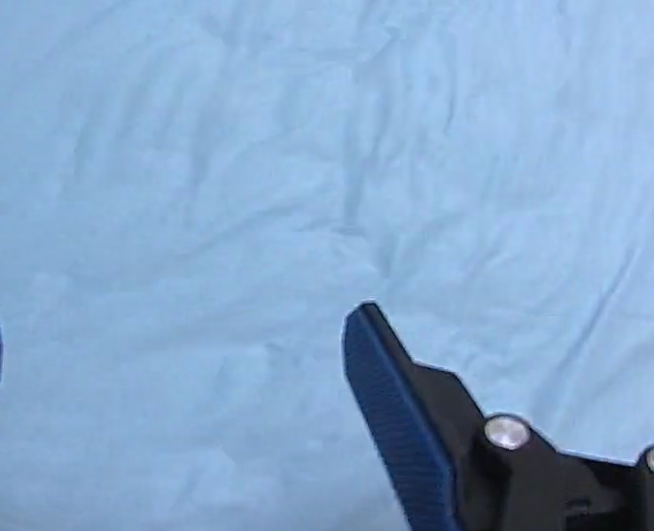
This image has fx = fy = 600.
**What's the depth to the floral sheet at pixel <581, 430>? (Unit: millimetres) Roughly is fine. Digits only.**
Floral sheet not visible

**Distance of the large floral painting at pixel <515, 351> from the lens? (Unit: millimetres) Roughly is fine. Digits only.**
Not in frame

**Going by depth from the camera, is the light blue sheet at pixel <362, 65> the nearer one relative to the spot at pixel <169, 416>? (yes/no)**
No

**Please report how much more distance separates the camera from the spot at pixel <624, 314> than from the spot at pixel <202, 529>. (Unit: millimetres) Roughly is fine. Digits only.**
132

